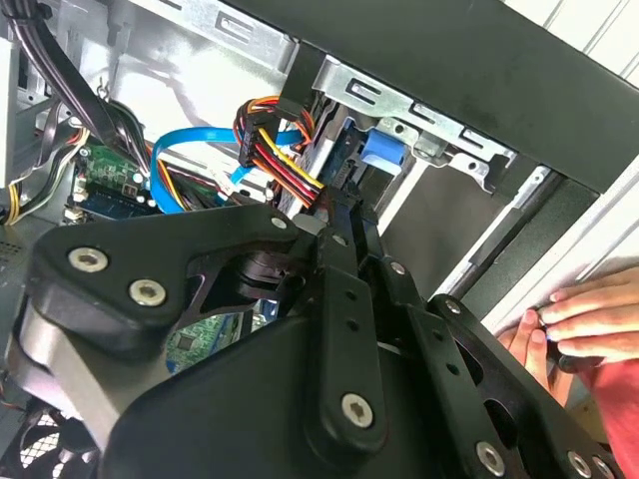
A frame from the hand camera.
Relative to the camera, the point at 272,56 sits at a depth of 13 centimeters.
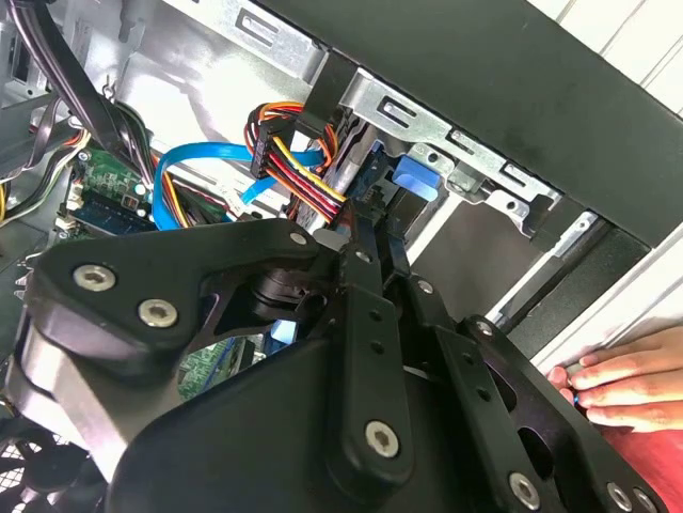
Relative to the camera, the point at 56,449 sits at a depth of 34 centimeters.
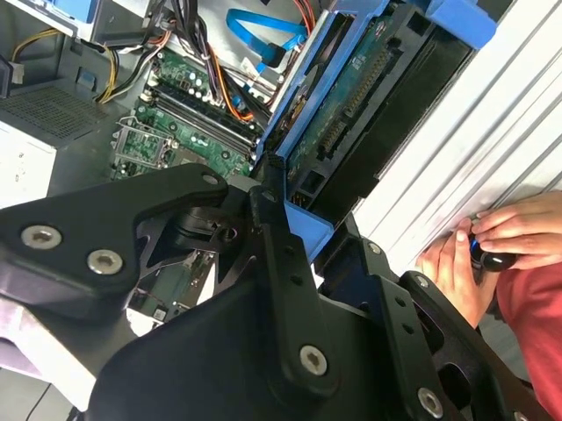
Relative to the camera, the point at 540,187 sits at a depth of 46 centimeters.
